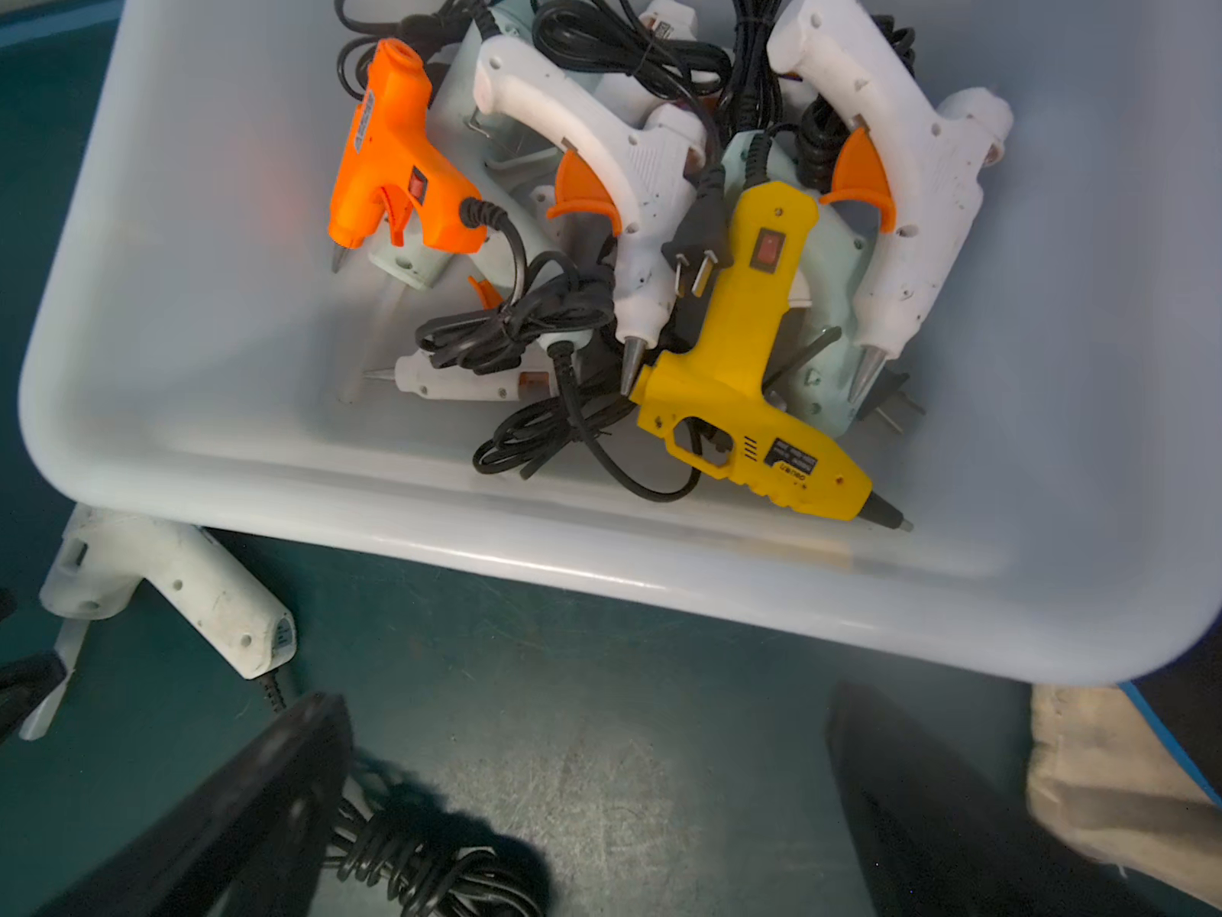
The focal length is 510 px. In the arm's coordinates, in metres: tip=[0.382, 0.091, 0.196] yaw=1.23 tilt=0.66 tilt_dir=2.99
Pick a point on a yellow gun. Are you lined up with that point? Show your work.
Yellow gun: at (704, 383)
Where the gripper would land if lowered straight down: (638, 610)
Error right in the image ≈ 0.031 m
Error up in the image ≈ 0.094 m
Image right, in the arm's axes = (cos(yaw), sin(yaw)) = (cos(1.23), sin(1.23)) = (0.334, 0.942)
Image up, in the arm's axes = (-sin(yaw), cos(yaw)) = (-0.942, 0.334)
Move = error right × image right + error up × image up = 0.031 × (0.334, 0.942) + 0.094 × (-0.942, 0.334) = (-0.078, 0.061) m
Target = tip + move = (0.382, 0.091) + (-0.078, 0.061) = (0.304, 0.152) m
Length of the move = √((-0.078)² + 0.061²) = 0.099 m
Lined up (within 0.02 m)? 0.099 ≥ 0.02, so no
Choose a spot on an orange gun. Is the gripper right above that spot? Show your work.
Orange gun: at (399, 176)
Where the gripper would land if lowered straight down: (638, 610)
Error right in the image ≈ -0.100 m
Error up in the image ≈ 0.181 m
Image right, in the arm's axes = (cos(yaw), sin(yaw)) = (cos(1.23), sin(1.23)) = (0.334, 0.942)
Image up, in the arm's axes = (-sin(yaw), cos(yaw)) = (-0.942, 0.334)
Move = error right × image right + error up × image up = -0.100 × (0.334, 0.942) + 0.181 × (-0.942, 0.334) = (-0.204, -0.034) m
Target = tip + move = (0.382, 0.091) + (-0.204, -0.034) = (0.178, 0.057) m
Length of the move = √((-0.204)² + (-0.034)²) = 0.207 m
Lined up (within 0.02 m)? 0.207 ≥ 0.02, so no
